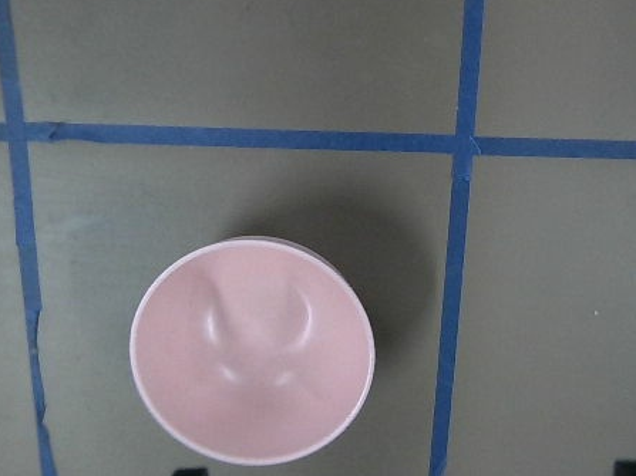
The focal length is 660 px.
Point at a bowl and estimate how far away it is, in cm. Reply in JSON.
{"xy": [252, 343], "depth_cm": 37.5}
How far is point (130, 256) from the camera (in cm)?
36.5
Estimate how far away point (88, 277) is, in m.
0.368
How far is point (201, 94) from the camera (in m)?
0.341
